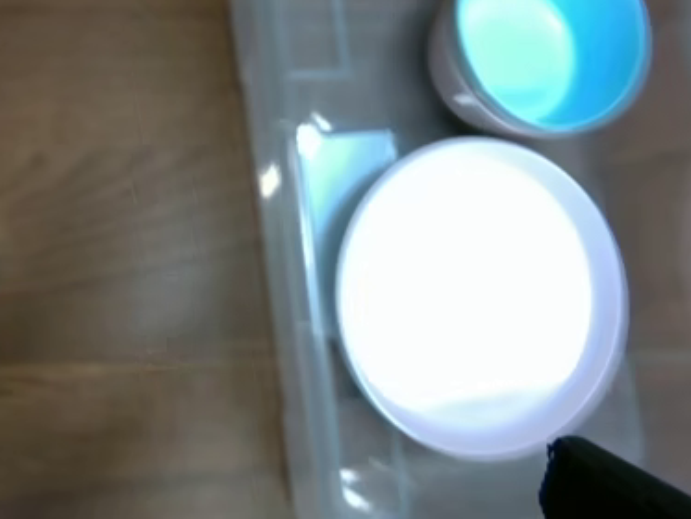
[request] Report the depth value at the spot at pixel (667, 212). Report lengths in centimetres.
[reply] It's roughly 41.2 centimetres from the lens.
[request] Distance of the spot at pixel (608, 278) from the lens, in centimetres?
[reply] Its depth is about 40.3 centimetres.
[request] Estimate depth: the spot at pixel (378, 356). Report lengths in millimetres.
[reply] Around 361 millimetres.
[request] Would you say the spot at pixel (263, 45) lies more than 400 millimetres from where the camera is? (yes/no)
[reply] no
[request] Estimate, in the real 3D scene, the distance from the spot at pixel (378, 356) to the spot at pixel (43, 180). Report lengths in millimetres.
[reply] Estimated: 220 millimetres.
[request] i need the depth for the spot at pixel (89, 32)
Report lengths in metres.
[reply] I'd say 0.337 metres.
